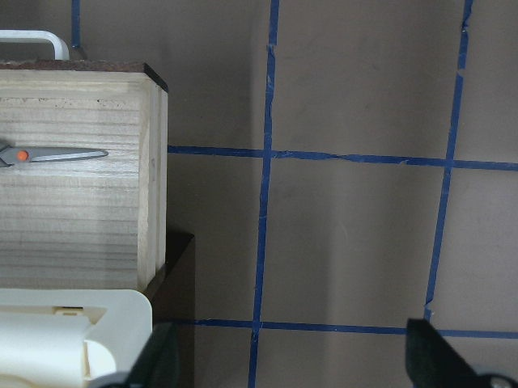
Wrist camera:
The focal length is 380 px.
> Does the handle at (8, 35) lie on the left-hand or right-hand side of the gripper? Reply in plain English.
The answer is left.
> How much does the wrist need to advance for the fingertips to be even with the handle at (8, 35) in centimetres? Reply in plain English.
About 19.2 cm along the axis.
> How far vertically does the handle at (8, 35) sit from the gripper's forward line, in the gripper's own frame in centimetres? Reply in plain English.
17.9 cm up in the wrist view.
